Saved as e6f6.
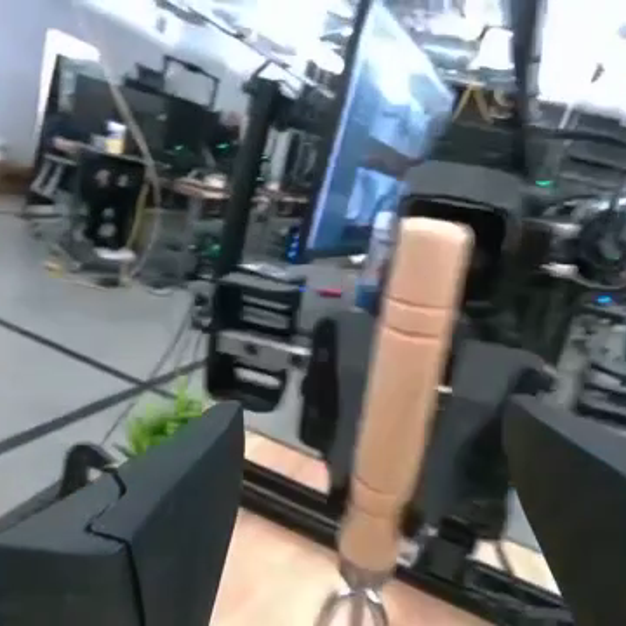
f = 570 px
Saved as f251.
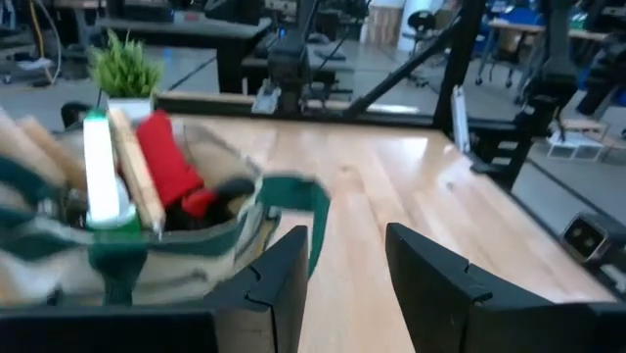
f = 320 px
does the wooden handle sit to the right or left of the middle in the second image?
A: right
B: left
B
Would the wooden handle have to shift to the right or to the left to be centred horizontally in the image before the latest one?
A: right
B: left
B
